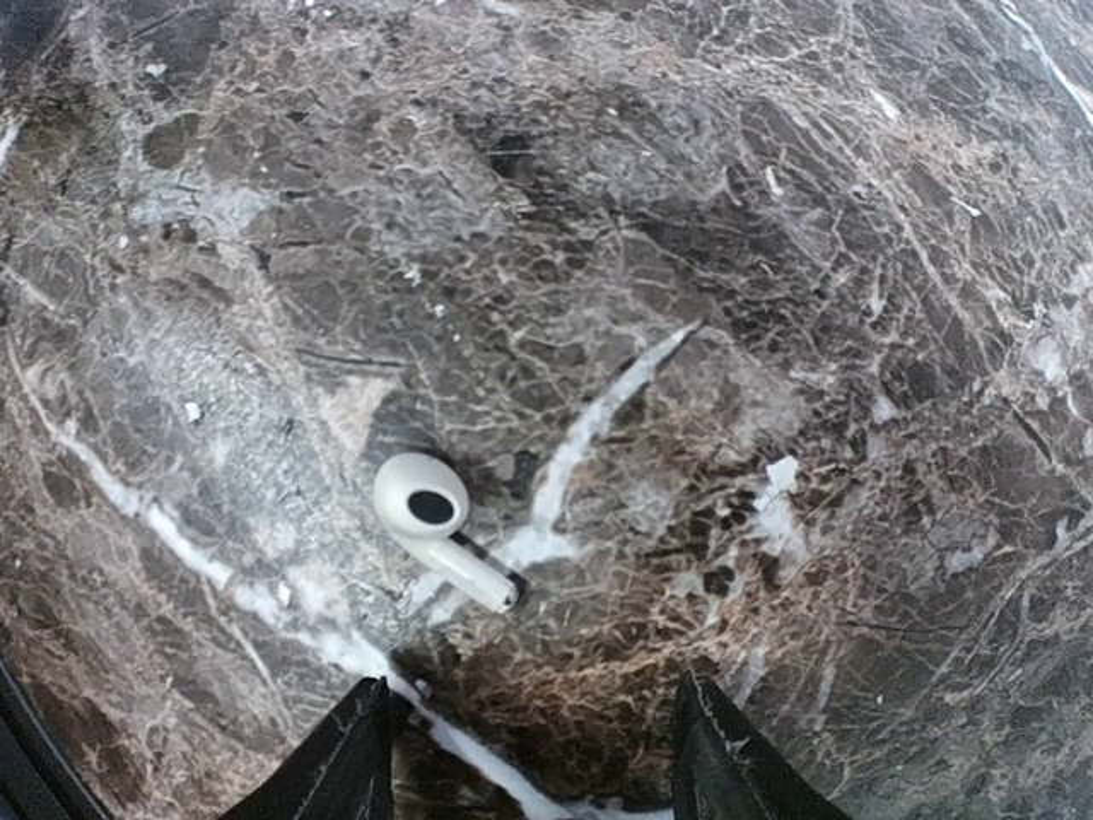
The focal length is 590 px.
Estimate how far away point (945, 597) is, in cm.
9.5
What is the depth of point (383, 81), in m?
0.110
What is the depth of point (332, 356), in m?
0.105
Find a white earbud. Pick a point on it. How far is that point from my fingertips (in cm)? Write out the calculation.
Where the fingertips would meet: at (532, 709), depth ≈ 9.4 cm
White earbud: at (422, 503), depth ≈ 8.6 cm
Forward = object depth - fingertip depth = 8.6 - 9.4 = -0.8 cm
Right of the fingertips ≈ -1.6 cm
Down from the fingertips ≈ -3.8 cm
Distance = √(forward² + right² + down²) = √((-0.8)² + (-1.6)² + (-3.8)²) = 4.2 cm
